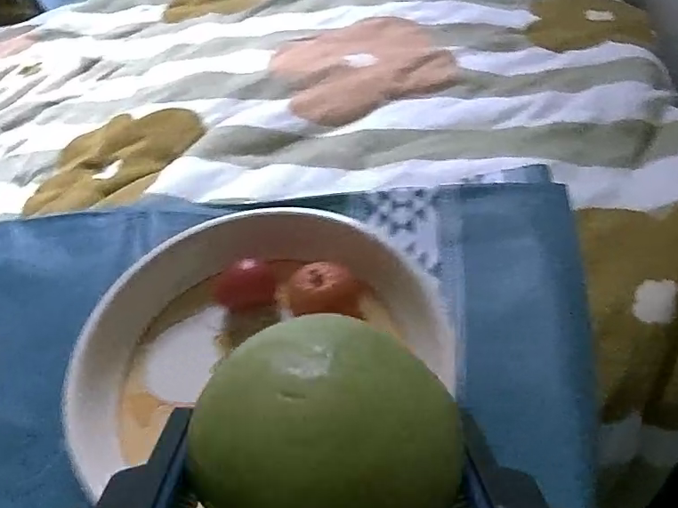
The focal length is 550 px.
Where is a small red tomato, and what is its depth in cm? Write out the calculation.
Position in the image: (249, 284)
Opposite edges: (213, 284), (276, 284)
Apparent size = 276 − 213 = 63 px
True size ≈ 3.6 cm
Distance = focal length × true size / apparent size = 550 × 3.6 / 63 = 31.4 cm
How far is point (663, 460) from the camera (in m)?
0.462
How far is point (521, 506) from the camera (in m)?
0.081
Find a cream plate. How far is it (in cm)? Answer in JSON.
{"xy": [149, 344], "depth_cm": 31.0}
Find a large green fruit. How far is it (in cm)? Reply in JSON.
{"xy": [323, 440], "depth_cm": 8.3}
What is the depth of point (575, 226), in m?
0.306
